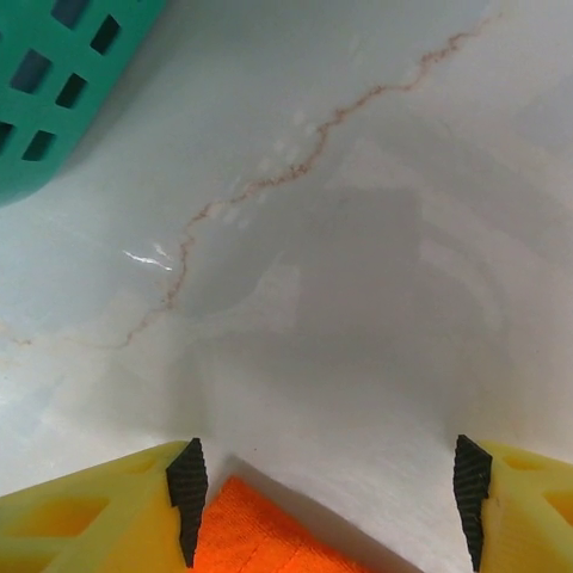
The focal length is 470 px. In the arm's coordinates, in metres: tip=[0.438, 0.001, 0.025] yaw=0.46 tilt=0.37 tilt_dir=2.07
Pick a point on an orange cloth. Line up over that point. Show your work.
Orange cloth: at (248, 536)
Where the gripper would land: (327, 446)
Error right in the image ≈ -0.017 m
Error up in the image ≈ -0.021 m
Image right, in the arm's axes = (cos(yaw), sin(yaw)) = (cos(0.46), sin(0.46)) = (0.896, 0.444)
Image up, in the arm's axes = (-sin(yaw), cos(yaw)) = (-0.444, 0.896)
Move = error right * image right + error up * image up = -0.017 * (0.896, 0.444) + (-0.021) * (-0.444, 0.896) = (-0.006, -0.026) m
Target = tip + move = (0.438, 0.001) + (-0.006, -0.026) = (0.432, -0.025) m
Distance to move = sqrt((-0.006)^2 + (-0.026)^2) = 0.027 m
Lined up to begin with (within 0.02 m)? 0.027 >= 0.02, so no
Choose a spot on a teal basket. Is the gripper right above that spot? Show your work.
Teal basket: at (28, 68)
Where the gripper would land: (327, 446)
Error right in the image ≈ -0.042 m
Error up in the image ≈ 0.069 m
Image right, in the arm's axes = (cos(yaw), sin(yaw)) = (cos(0.46), sin(0.46)) = (0.896, 0.444)
Image up, in the arm's axes = (-sin(yaw), cos(yaw)) = (-0.444, 0.896)
Move = error right * image right + error up * image up = -0.042 * (0.896, 0.444) + 0.069 * (-0.444, 0.896) = (-0.068, 0.043) m
Target = tip + move = (0.438, 0.001) + (-0.068, 0.043) = (0.370, 0.044) m
Distance to move = sqrt((-0.068)^2 + 0.043^2) = 0.080 m
Lined up (within 0.02 m)? 0.080 >= 0.02, so no
